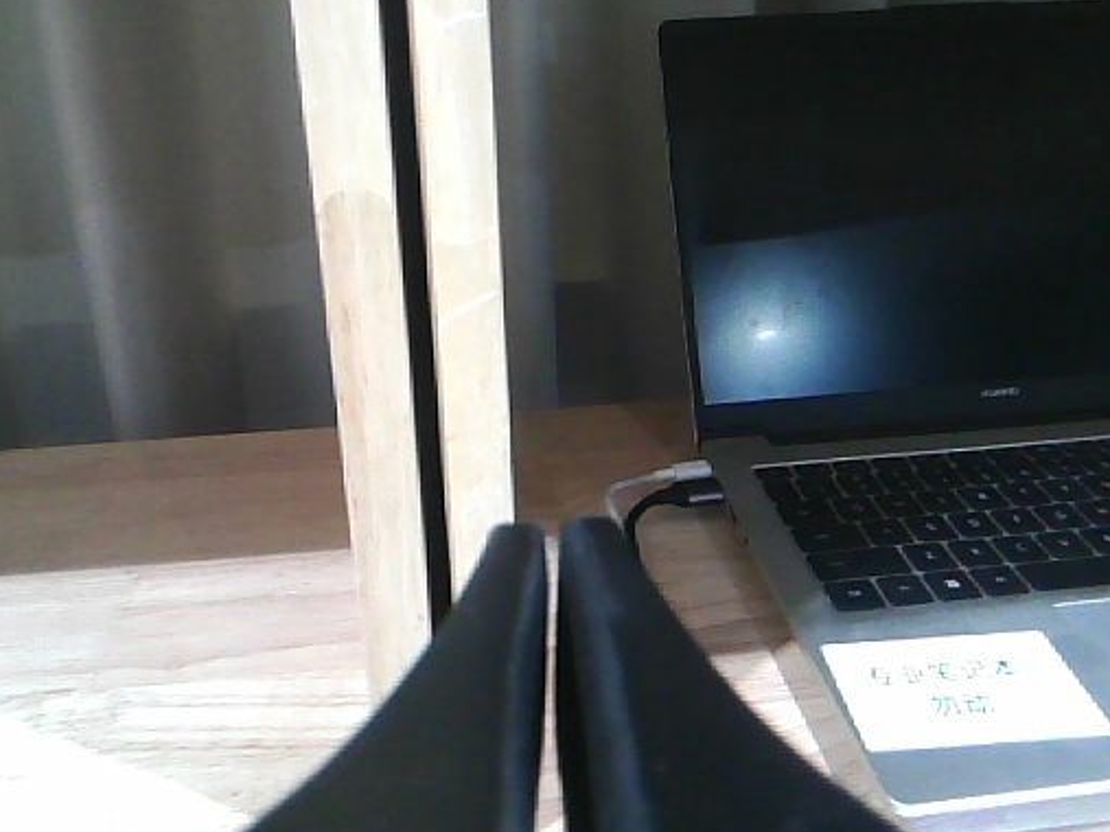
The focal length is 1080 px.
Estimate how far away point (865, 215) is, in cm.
53.6
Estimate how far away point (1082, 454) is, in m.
0.503
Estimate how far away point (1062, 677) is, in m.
0.364
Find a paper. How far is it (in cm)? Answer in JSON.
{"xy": [953, 690], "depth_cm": 36.1}
